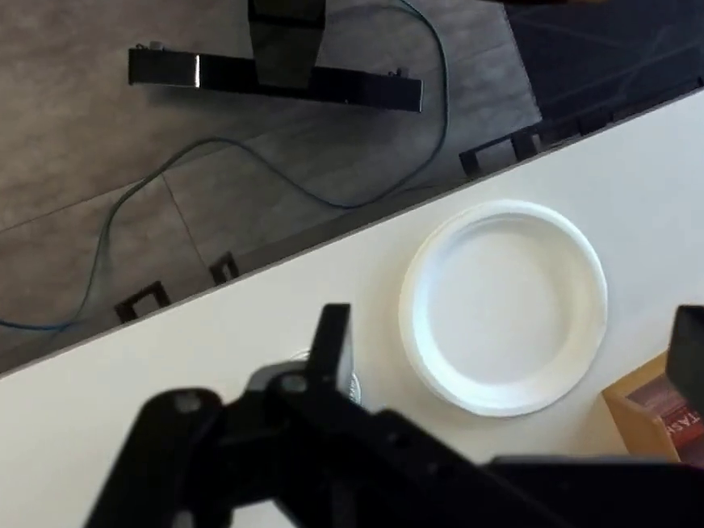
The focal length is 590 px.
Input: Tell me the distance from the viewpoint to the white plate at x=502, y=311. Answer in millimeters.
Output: 611 millimeters.
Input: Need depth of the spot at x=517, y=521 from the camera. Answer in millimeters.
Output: 72 millimeters.
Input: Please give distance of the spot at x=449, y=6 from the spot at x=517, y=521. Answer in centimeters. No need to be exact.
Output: 158 centimeters.
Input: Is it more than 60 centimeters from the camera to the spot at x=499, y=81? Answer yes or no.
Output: Yes.
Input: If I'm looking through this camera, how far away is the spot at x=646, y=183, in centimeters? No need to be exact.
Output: 63 centimeters.
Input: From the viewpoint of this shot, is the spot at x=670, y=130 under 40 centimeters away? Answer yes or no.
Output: No.
